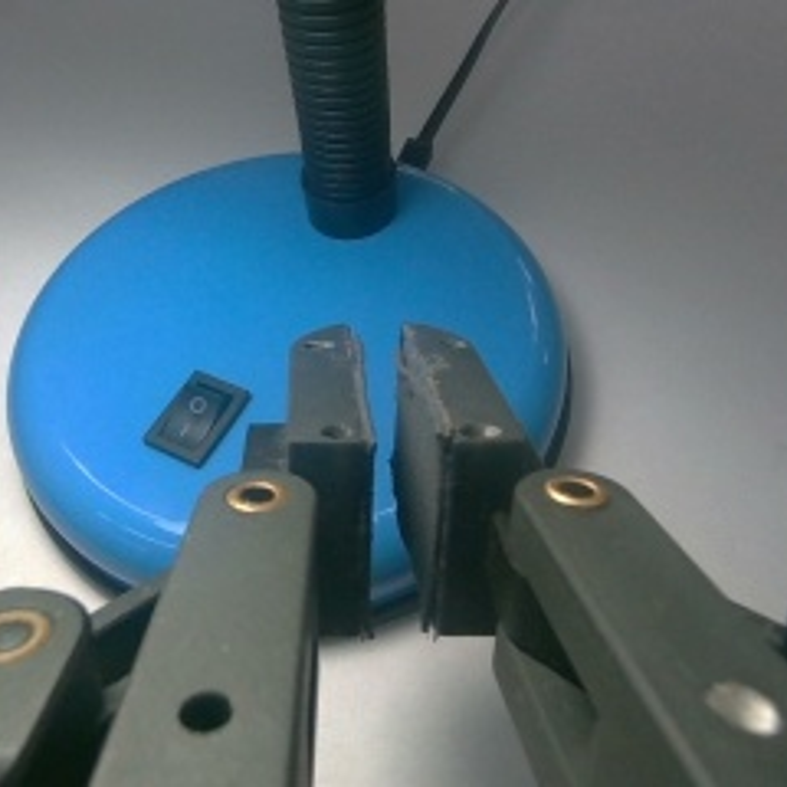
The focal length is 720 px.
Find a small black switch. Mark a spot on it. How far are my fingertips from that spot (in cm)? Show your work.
Where the fingertips would meet: pixel (379, 434), depth ≈ 11.2 cm
Small black switch: pixel (201, 414), depth ≈ 15.5 cm
Forward = object depth − fingertip depth = 15.5 − 11.2 = 4.3 cm
Right of the fingertips ≈ -3.5 cm
Down from the fingertips ≈ -0.2 cm
Distance = √(forward² + right² + down²) = √(4.3² + (-3.5)² + (-0.2)²) = 5.5 cm
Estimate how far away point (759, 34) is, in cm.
26.2
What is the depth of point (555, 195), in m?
0.22
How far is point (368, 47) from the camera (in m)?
0.15
